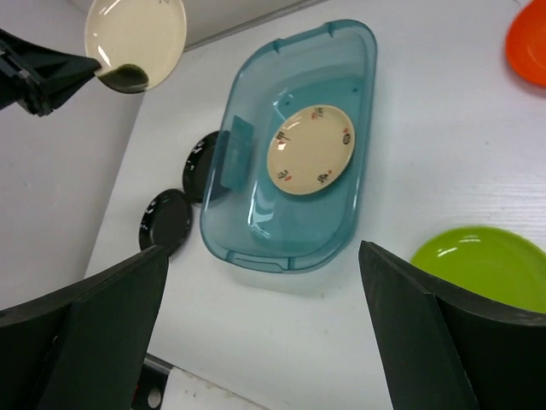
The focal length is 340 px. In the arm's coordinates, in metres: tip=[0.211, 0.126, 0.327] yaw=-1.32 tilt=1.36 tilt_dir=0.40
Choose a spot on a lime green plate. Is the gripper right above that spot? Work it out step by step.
Lime green plate: at (488, 260)
Spot straight below the gripper: (419, 318)
Gap right in the image ≈ 0.081 m
Gap up in the image ≈ 0.051 m
Image right, in the arm's axes = (cos(yaw), sin(yaw)) = (cos(-1.32), sin(-1.32)) = (0.248, -0.969)
Image up, in the arm's axes = (-sin(yaw), cos(yaw)) = (0.969, 0.248)
Move = gap right × image right + gap up × image up = 0.081 × (0.248, -0.969) + 0.051 × (0.969, 0.248) = (0.070, -0.066) m
Target = tip + move = (0.211, 0.126) + (0.070, -0.066) = (0.281, 0.060) m
Length of the move = √(0.070² + (-0.066)²) = 0.096 m
Lined up (within 0.02 m)? 0.096 ≥ 0.02, so no
